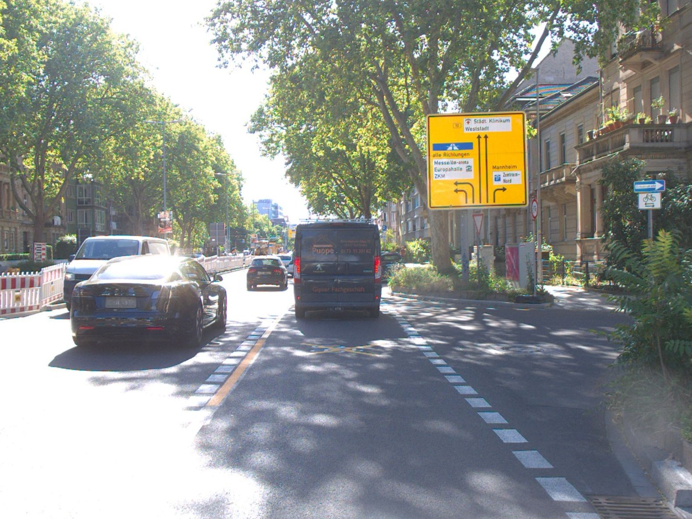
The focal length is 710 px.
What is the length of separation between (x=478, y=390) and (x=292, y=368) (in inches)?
103

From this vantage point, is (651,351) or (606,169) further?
(606,169)

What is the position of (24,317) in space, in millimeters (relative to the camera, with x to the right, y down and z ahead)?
(-7549, 1301, 16770)

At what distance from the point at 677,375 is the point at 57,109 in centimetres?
5135

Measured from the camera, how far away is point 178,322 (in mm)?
10294

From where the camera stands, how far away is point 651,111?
28451 mm

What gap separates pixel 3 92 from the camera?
127 feet

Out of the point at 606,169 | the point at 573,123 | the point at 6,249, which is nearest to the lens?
the point at 606,169

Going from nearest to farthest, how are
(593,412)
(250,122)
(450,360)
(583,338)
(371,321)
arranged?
(593,412) < (450,360) < (583,338) < (371,321) < (250,122)

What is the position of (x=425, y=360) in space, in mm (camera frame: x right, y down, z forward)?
(1163, 1407, 10432)

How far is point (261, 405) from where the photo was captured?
7.33 metres

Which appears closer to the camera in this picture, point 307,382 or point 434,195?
point 307,382

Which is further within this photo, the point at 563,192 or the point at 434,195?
the point at 563,192

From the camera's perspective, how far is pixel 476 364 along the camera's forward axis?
10221 mm

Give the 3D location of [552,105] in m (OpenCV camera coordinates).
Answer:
(12.70, -9.05, 44.02)

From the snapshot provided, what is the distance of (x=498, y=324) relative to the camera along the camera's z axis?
590 inches

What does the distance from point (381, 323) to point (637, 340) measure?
31.2 ft

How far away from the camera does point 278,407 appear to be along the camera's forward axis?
23.4 feet

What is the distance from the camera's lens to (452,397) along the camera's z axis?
782 centimetres

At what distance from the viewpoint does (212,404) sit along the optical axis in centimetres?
727

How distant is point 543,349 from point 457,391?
4.01 metres

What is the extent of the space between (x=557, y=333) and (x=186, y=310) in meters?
7.08

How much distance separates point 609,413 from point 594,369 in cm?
277
